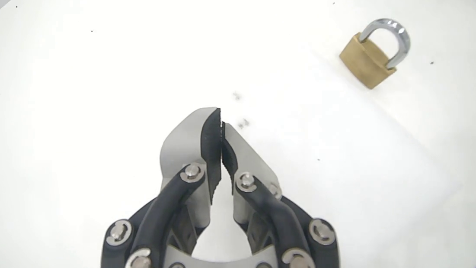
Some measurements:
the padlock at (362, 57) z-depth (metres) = 0.174
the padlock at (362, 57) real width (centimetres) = 5.6
